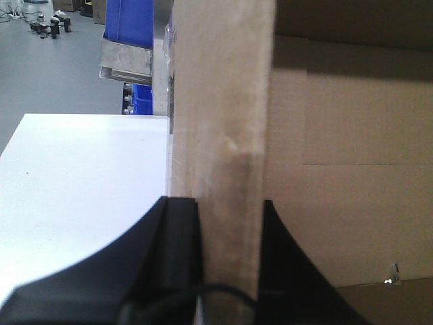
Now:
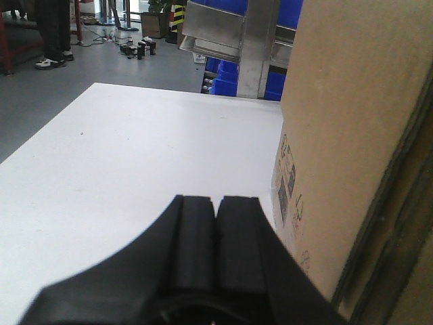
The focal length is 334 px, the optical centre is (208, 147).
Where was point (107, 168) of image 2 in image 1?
[54, 206]
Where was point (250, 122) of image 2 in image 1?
[165, 143]
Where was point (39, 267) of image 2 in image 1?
hidden
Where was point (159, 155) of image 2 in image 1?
[94, 187]
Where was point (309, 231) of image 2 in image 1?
hidden
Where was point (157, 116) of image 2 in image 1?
[87, 147]
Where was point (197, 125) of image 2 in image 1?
[122, 152]
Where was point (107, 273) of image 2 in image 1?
on the gripper
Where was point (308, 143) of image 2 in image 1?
hidden
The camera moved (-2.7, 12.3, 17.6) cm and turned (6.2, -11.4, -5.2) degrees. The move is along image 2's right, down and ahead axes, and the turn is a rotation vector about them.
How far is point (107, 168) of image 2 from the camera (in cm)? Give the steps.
Same point in image 1: (54, 206)
Lens distortion: small
With the camera's turn undone = (54, 206) rotated by (-6.2, 11.4, 5.2) degrees = (120, 228)
Disparity in y = 228 - 168 = 60 px
Pixels from centre = 228 - 147 = 81 px
Depth = (focal length * move down - pixels from centre * move ahead) / disparity = (334 * 12.3 - 81 * 17.6) / 60 = (4108.2 - 1425.6) / 60 = 2682.6 / 60 = 44.7 cm
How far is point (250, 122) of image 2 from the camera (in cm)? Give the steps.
Same point in image 1: (165, 143)
Lens distortion: small
With the camera's turn undone = (165, 143) rotated by (-6.2, 11.4, 5.2) degrees = (231, 178)
Disparity in y = 178 - 122 = 56 px
Pixels from centre = 178 - 147 = 31 px
Depth = (focal length * move down - pixels from centre * move ahead) / disparity = (334 * 12.3 - 31 * 17.6) / 56 = (4108.2 - 545.6) / 56 = 3562.6 / 56 = 63.6 cm
